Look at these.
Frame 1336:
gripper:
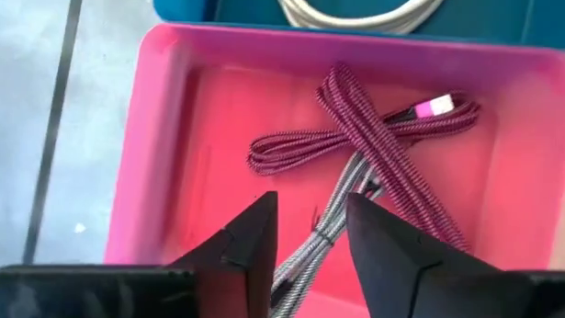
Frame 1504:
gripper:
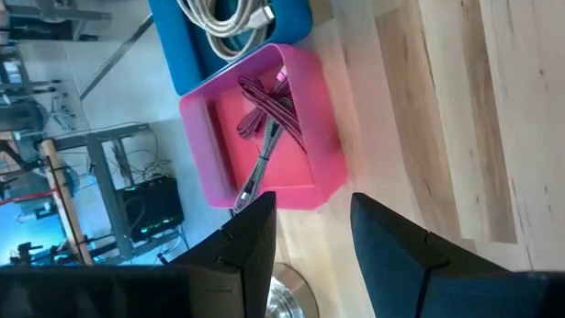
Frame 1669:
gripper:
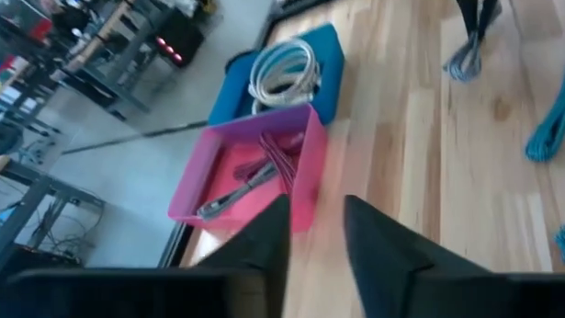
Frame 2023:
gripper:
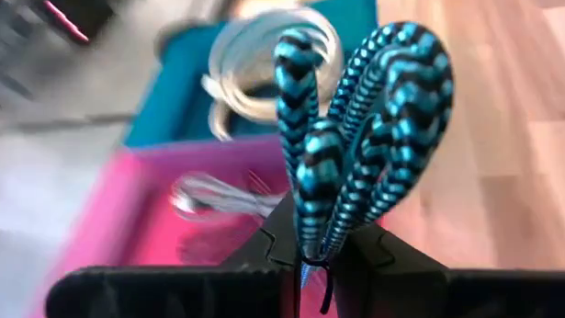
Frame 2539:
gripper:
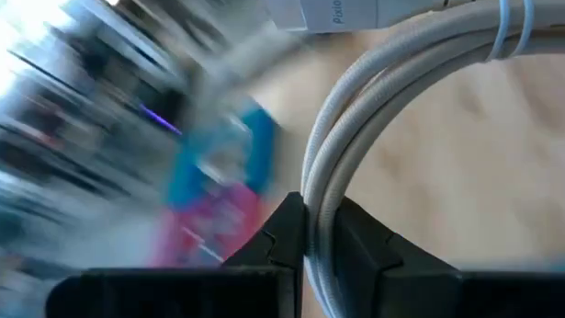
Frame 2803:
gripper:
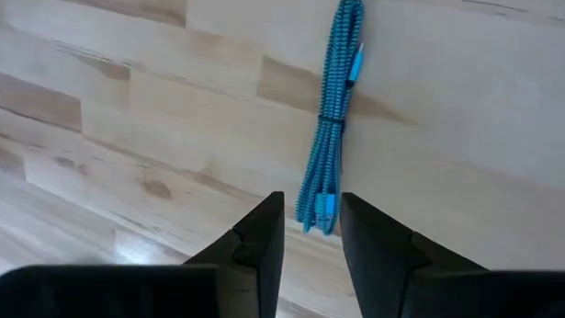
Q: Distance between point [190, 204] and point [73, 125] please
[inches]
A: 6.1
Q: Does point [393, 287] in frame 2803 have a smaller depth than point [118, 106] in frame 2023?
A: Yes.
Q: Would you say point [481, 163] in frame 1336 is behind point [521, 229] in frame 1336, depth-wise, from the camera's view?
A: Yes.
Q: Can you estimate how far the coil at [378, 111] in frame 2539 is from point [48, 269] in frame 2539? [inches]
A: 129.7
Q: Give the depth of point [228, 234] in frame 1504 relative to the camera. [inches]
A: 2.9
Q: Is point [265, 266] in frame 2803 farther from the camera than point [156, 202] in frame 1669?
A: No.
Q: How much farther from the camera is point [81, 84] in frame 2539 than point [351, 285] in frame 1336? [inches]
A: 105.3
